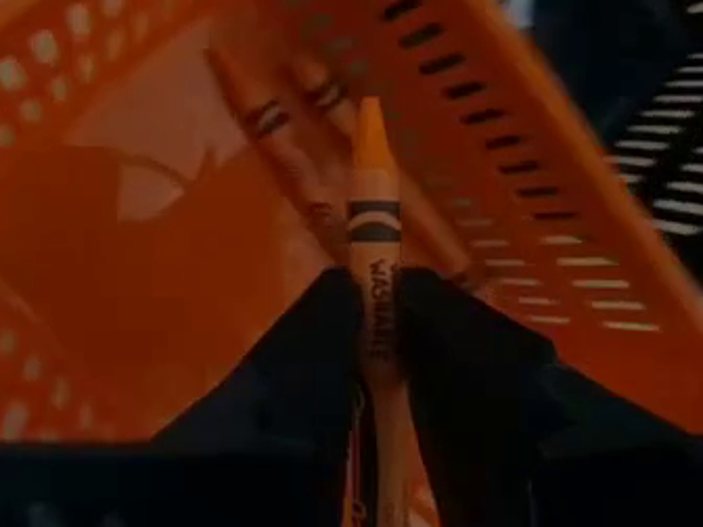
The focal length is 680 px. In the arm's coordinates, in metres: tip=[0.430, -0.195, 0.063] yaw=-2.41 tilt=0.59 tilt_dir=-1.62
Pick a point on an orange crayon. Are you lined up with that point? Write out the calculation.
Orange crayon: pixel (375, 327)
Going straight down, the gripper lands at: (257, 270)
Offset right in the picture: about -0.009 m, ignoring height (the point only appears right of the landing spot because of the viewpoint)
Offset up in the picture: about -0.003 m
Picture right, in the arm's axes = (cos(yaw), sin(yaw)) = (cos(-2.41), sin(-2.41)) = (-0.744, -0.668)
Picture up, in the arm's axes = (-sin(yaw), cos(yaw)) = (0.668, -0.744)
Move = offset right * picture right + offset up * picture up = -0.009 * (-0.744, -0.668) + (-0.003) * (0.668, -0.744) = (0.005, 0.008) m
Target = tip + move = (0.430, -0.195) + (0.005, 0.008) = (0.435, -0.187) m
Length of the move = sqrt(0.005^2 + 0.008^2) = 0.009 m
Lined up (within 0.02 m)? 0.009 < 0.02, so yes
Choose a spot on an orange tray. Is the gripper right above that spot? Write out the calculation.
Orange tray: pixel (17, 245)
Going straight down, the gripper lands at: (257, 270)
Offset right in the picture: about -0.053 m
Offset up in the picture: about 0.007 m
Picture right, in the arm's axes = (cos(yaw), sin(yaw)) = (cos(-2.41), sin(-2.41)) = (-0.744, -0.668)
Picture up, in the arm's axes = (-sin(yaw), cos(yaw)) = (0.668, -0.744)
Move = offset right * picture right + offset up * picture up = -0.053 * (-0.744, -0.668) + 0.007 * (0.668, -0.744) = (0.044, 0.030) m
Target = tip + move = (0.430, -0.195) + (0.044, 0.030) = (0.474, -0.165) m
Length of the move = sqrt(0.044^2 + 0.030^2) = 0.053 m
Lined up (within 0.02 m)? 0.053 >= 0.02, so no
